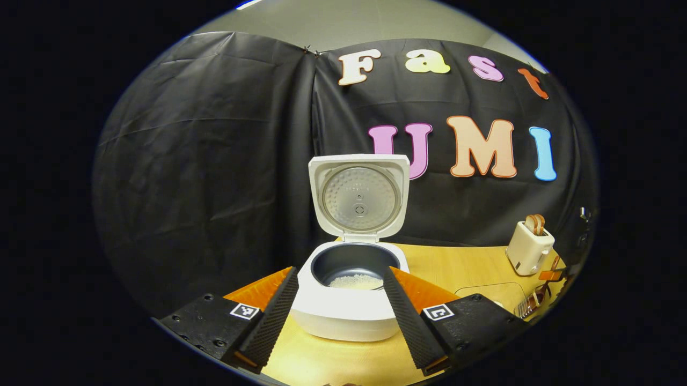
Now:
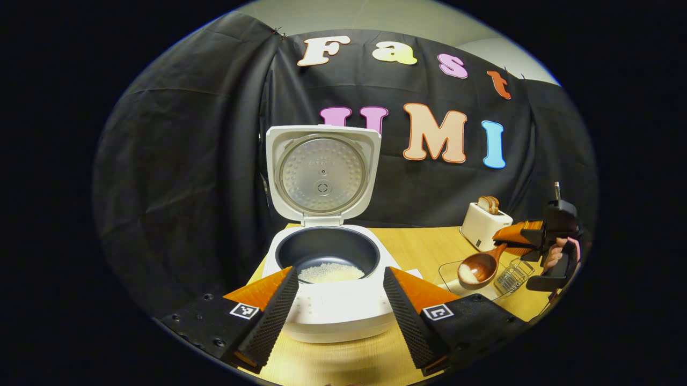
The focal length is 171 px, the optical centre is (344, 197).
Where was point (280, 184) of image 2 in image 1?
[324, 206]
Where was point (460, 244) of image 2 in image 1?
[501, 266]
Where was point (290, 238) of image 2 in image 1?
[326, 252]
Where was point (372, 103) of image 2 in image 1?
[415, 120]
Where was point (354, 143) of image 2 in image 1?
[385, 170]
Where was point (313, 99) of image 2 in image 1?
[360, 119]
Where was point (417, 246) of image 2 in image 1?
[457, 267]
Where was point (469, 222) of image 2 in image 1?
[514, 243]
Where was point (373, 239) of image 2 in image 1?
[399, 256]
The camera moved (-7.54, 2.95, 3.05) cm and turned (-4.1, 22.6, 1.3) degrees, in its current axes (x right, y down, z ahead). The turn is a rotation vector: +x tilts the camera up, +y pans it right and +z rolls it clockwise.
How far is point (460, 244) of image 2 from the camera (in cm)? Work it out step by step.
Same point in image 1: (501, 266)
Lens distortion: too large to triangulate
Estimated depth ~ 53.5 cm
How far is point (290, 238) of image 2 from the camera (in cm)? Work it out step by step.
Same point in image 1: (326, 252)
Lens distortion: too large to triangulate
Estimated depth ~ 32.5 cm
